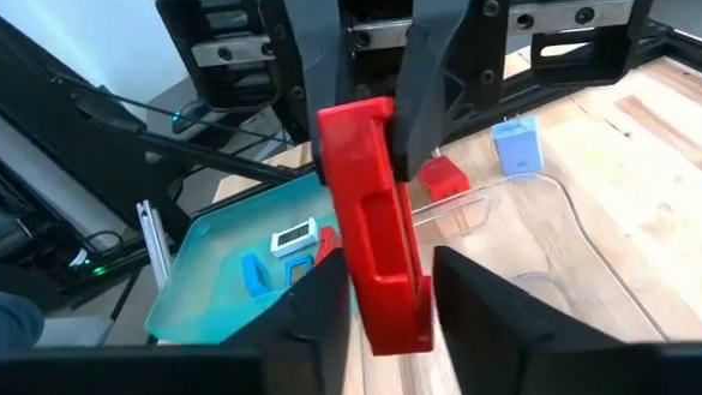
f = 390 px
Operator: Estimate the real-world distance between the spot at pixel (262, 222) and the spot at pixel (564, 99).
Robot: I'd say 44.8 cm.
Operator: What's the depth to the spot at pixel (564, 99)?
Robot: Looks like 50.5 cm.
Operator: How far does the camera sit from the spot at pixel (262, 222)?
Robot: That's 56.4 cm.
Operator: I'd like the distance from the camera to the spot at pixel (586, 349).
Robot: Looks like 4.6 cm.
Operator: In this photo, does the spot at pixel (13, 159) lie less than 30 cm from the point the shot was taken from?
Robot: No
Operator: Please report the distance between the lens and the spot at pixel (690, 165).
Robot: Estimated at 35.0 cm.
